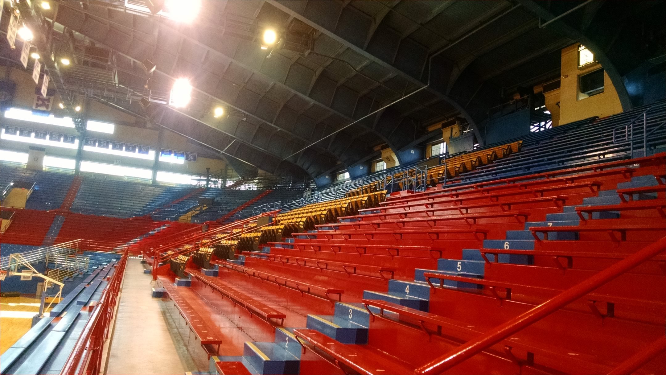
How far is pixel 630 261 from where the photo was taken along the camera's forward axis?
1.76 meters

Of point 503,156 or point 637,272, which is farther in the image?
point 503,156

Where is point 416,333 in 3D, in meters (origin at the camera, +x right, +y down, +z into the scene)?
(0.62, 1.08, 2.92)

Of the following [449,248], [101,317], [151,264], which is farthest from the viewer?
[151,264]

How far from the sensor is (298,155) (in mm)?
21344

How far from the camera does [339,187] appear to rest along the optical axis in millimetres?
18219

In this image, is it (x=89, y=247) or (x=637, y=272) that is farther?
(x=89, y=247)

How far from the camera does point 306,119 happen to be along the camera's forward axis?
59.7 ft

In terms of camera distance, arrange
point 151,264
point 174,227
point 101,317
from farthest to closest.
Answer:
point 174,227 → point 151,264 → point 101,317

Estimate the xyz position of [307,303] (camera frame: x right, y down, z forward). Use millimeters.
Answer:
(-329, 1502, 5113)

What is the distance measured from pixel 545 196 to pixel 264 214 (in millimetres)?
10633

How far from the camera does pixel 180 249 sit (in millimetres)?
14414

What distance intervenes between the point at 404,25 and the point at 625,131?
620 cm

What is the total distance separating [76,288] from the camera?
931cm

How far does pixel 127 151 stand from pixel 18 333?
21130 millimetres

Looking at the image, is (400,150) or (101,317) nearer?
(101,317)

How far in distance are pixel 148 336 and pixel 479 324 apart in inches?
181

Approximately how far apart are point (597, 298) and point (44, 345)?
5.10m

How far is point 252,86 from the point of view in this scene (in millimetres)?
16500

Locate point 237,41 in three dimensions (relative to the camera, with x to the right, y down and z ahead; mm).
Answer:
(-3144, -4800, 13023)

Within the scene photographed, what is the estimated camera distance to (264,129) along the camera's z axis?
67.0 feet

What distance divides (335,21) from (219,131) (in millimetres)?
13226

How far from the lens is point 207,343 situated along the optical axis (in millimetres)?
4453
